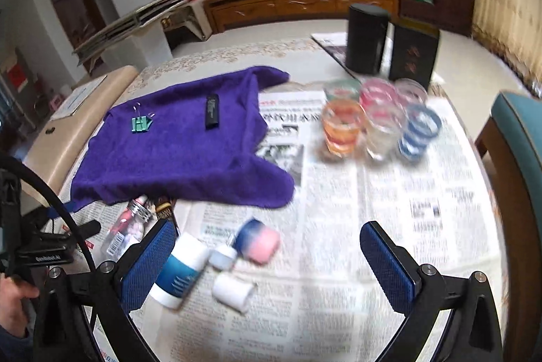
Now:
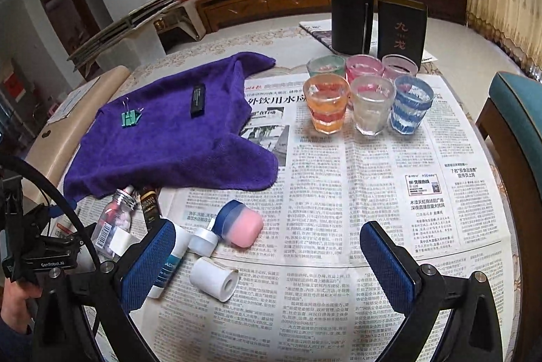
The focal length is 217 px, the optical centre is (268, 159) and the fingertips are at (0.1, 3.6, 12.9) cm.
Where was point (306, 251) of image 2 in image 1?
[319, 267]
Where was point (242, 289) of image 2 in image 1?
[259, 300]
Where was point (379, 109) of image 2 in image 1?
[390, 135]
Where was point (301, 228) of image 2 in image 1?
[314, 246]
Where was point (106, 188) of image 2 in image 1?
[117, 195]
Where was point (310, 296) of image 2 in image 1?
[322, 307]
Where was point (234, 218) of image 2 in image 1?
[253, 236]
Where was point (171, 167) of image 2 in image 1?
[187, 180]
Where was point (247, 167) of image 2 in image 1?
[265, 186]
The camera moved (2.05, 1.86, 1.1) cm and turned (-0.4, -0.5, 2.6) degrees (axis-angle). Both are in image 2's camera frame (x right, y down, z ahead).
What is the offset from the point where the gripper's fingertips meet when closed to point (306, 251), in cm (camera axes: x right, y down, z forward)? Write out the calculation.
Match in image 1: (319, 267)
Lens distortion: too large to triangulate
Depth by eye ≈ 16.4 cm
Right of the camera ≈ 3.1 cm
Down from the camera ≈ 7.5 cm
From the fingertips = (right, down, depth) − fingertips = (3.1, 7.5, 16.4) − (0.1, 3.6, 12.9) = (3.0, 3.9, 3.5) cm
Would the fingertips close on that exact spot? no
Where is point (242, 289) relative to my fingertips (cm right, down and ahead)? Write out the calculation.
Match in image 1: (259, 300)
Lens distortion: too large to triangulate
Depth by eye ≈ 15.6 cm
Right of the camera ≈ -2.2 cm
Down from the camera ≈ 10.7 cm
From the fingertips = (right, down, depth) − fingertips = (-2.2, 10.7, 15.6) − (0.1, 3.6, 12.9) = (-2.3, 7.1, 2.7) cm
Would the fingertips close on that exact spot? no
